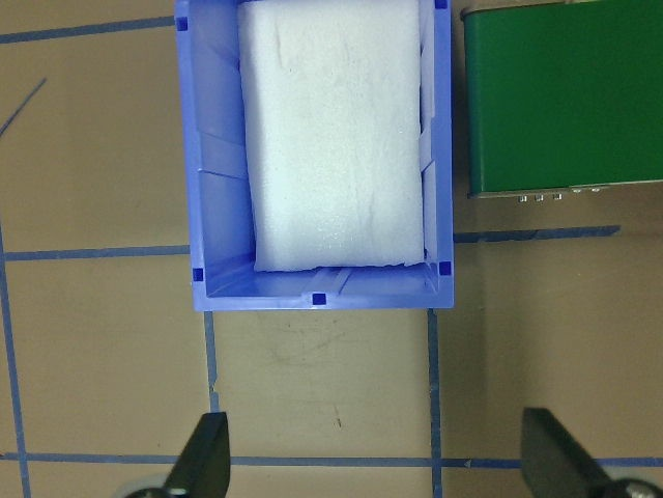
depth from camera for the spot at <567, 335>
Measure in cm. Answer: Roughly 48.4cm.
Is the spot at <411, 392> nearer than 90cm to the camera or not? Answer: Yes.
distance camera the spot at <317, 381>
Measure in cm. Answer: Roughly 51.6cm.
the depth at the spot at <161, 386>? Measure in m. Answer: Roughly 0.536m.
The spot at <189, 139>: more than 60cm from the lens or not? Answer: No.
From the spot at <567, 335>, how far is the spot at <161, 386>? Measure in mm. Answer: Roughly 436mm.
